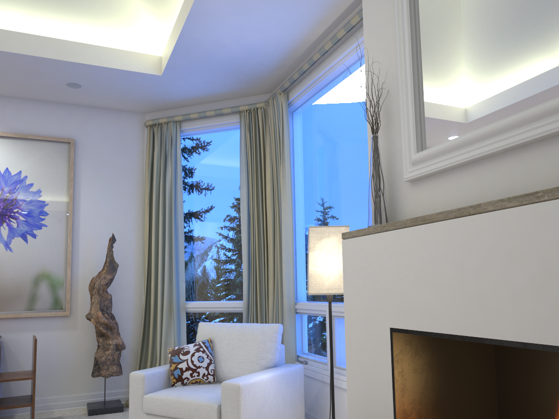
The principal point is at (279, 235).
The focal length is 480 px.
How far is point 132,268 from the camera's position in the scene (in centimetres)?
415

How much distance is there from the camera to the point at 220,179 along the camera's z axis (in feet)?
13.4

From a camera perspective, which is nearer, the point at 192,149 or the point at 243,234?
the point at 243,234

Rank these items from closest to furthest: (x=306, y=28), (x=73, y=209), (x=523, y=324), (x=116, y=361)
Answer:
(x=523, y=324) → (x=306, y=28) → (x=116, y=361) → (x=73, y=209)

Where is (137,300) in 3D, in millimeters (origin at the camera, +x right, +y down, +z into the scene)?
(-1213, 560, 4138)

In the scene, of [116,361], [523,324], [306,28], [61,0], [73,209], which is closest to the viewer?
[523,324]

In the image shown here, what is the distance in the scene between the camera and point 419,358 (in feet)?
5.42

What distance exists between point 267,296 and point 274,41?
6.00 ft

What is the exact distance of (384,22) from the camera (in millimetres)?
1867

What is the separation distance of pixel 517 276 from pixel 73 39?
135 inches

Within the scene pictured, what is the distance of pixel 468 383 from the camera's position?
1.72 m

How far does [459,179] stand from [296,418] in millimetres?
1885

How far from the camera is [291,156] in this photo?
146 inches

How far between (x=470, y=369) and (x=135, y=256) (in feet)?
10.2

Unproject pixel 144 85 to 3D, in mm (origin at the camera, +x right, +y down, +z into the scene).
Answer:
(-1041, -1161, 3739)

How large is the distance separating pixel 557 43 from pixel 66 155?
3759mm

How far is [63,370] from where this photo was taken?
3.85 meters

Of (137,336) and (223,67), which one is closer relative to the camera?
(223,67)

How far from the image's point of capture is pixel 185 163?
4.23 m

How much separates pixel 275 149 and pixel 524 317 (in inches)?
108

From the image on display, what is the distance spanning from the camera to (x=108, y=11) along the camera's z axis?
11.0 ft

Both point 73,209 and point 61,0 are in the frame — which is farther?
point 73,209

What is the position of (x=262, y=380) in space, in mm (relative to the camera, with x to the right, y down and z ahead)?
(-88, 770, 2565)
